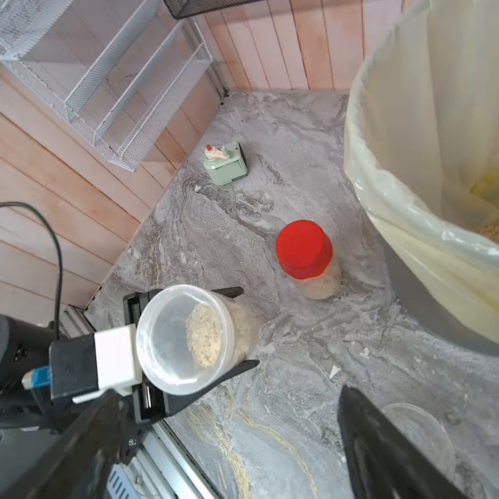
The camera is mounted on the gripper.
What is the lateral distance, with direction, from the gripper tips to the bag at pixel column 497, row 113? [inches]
right by 10.1 inches
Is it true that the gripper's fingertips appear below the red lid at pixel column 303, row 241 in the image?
yes
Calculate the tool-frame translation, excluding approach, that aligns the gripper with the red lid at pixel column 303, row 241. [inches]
right by 3.4 inches; down by 2.6 inches
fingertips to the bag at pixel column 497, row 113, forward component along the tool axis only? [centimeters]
around 23.7 centimeters
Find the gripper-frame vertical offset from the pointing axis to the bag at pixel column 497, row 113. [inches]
up by 2.9 inches
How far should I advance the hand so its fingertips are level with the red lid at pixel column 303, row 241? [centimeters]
around 26.0 centimeters
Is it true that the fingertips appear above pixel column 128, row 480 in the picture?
yes
